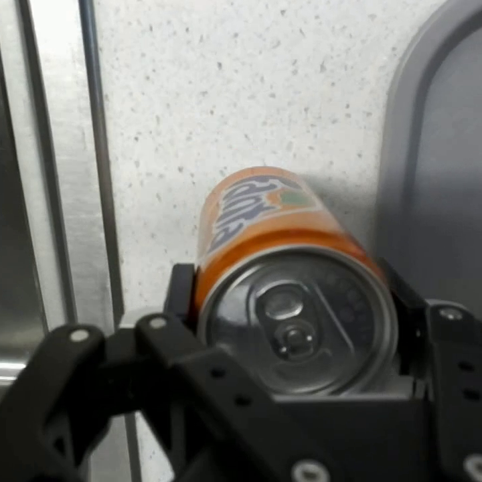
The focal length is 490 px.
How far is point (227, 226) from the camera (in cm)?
16.0
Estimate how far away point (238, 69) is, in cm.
23.1
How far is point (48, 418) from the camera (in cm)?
9.1
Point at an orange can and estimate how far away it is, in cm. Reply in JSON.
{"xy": [292, 300], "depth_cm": 13.9}
